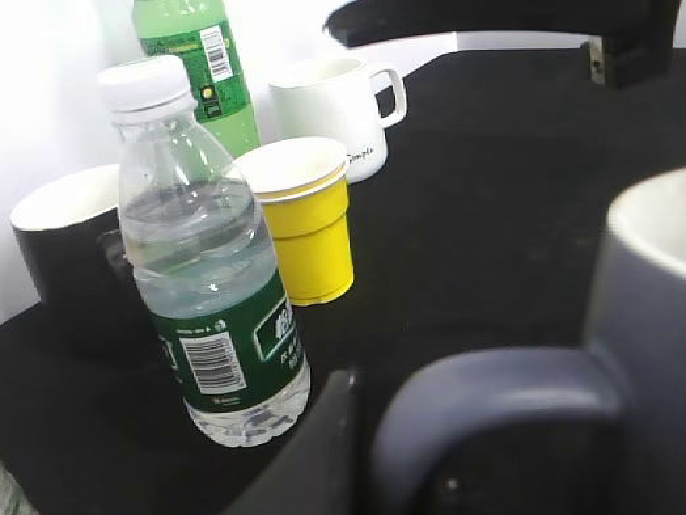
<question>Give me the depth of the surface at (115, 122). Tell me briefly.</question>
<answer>Maybe 9.7 in.</answer>
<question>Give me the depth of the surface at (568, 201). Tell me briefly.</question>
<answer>Maybe 17.3 in.</answer>
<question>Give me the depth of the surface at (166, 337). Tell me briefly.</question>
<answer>Maybe 10.7 in.</answer>
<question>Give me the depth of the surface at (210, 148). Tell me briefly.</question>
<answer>Maybe 10.3 in.</answer>
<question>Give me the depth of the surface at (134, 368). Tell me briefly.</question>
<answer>Maybe 14.3 in.</answer>
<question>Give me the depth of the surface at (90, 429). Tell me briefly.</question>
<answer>Maybe 12.9 in.</answer>
